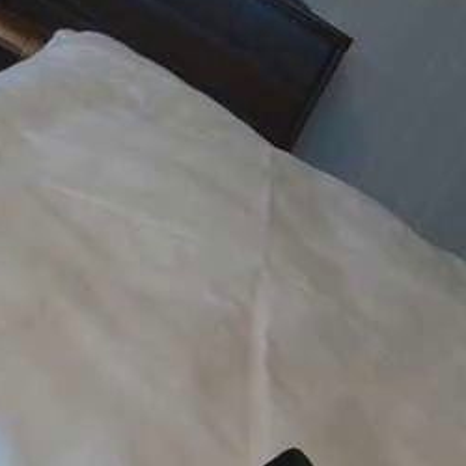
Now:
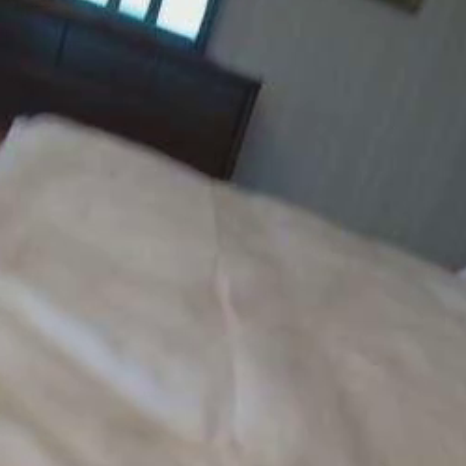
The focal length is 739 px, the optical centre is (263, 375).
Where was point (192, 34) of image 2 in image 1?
out of view
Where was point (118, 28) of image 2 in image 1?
out of view
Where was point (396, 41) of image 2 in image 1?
out of view
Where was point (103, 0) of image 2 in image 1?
out of view
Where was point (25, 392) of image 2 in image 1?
out of view
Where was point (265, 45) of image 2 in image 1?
[363, 2]
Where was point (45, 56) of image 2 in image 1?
out of view
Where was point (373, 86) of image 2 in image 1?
out of view
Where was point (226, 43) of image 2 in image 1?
out of view
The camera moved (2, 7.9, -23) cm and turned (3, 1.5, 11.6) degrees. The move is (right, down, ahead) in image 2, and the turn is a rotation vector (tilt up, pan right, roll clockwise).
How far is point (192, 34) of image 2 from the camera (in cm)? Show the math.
In image 1: out of view, so can't triangulate
Depth by eye ≈ 313.8 cm
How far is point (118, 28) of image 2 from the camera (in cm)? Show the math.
In image 1: out of view, so can't triangulate
Depth by eye ≈ 270.5 cm
